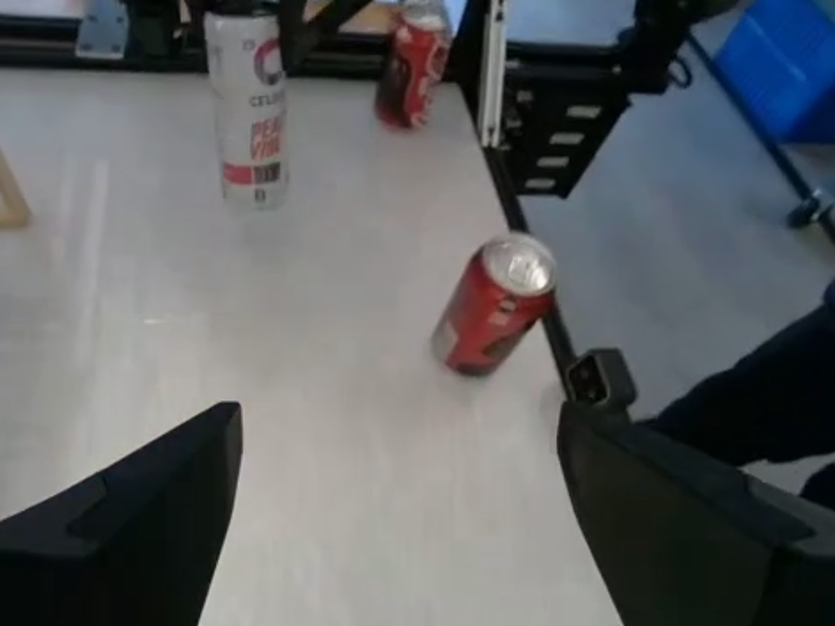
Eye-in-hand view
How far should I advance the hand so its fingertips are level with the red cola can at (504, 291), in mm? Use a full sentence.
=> In the gripper's forward direction, the gap from the tips to the red cola can at (504, 291) measures 280 millimeters.
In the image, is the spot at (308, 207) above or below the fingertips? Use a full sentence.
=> The spot at (308, 207) appears above the fingertips in the image.
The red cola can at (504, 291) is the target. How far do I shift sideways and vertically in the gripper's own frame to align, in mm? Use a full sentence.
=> The in-plane displacement from the gripper axis to the red cola can at (504, 291) amounts to 100 millimeters to the right and 57 millimeters down.
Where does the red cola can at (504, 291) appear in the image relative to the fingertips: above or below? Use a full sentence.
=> In the image, the red cola can at (504, 291) is above the fingertips.
